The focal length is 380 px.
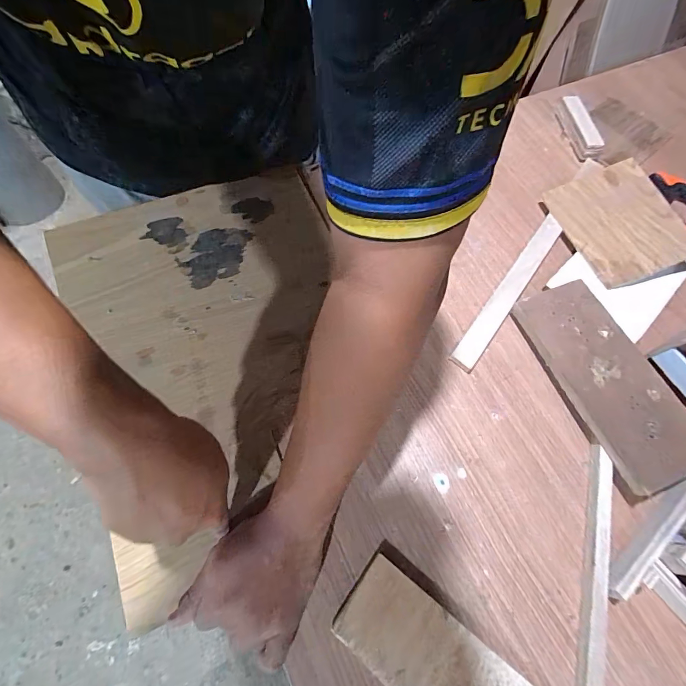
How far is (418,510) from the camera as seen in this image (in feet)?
1.25

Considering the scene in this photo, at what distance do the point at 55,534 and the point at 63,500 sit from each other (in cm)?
8.1

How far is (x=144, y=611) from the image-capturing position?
0.34 m

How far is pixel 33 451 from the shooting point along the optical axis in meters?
1.08

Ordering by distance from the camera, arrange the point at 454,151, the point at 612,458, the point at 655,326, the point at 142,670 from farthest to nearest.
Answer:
the point at 142,670 → the point at 655,326 → the point at 612,458 → the point at 454,151

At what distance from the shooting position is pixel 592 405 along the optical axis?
15.67 inches

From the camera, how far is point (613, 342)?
0.43 meters

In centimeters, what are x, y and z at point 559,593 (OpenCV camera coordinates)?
(20.5, 23.6, 35.9)

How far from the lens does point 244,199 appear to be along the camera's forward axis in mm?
515

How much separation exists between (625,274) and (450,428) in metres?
0.30

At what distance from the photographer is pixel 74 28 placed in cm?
25.5

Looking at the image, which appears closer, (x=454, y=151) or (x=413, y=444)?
(x=454, y=151)

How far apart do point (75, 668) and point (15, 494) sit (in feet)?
1.51

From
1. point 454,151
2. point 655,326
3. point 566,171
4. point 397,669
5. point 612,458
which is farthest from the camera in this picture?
point 566,171

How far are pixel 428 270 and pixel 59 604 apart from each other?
125.0 centimetres

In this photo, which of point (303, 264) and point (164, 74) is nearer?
point (164, 74)

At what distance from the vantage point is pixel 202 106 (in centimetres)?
38.4

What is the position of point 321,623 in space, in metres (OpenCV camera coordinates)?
(-0.018, 0.250, 0.344)

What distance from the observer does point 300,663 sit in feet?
1.09

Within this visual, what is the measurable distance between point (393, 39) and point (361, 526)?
37.8 centimetres

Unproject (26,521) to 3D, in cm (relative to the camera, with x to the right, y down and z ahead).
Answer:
(-83.6, 46.9, 102.4)

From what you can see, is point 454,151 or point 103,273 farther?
point 103,273

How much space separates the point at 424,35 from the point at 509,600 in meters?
0.44
